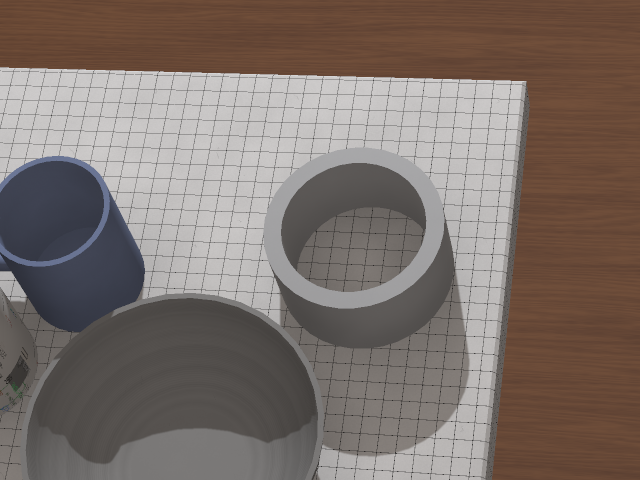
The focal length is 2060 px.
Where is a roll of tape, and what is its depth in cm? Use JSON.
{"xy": [343, 193], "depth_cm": 110.8}
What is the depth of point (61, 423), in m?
1.064
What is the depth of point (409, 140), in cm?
114.0
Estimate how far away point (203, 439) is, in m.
1.070
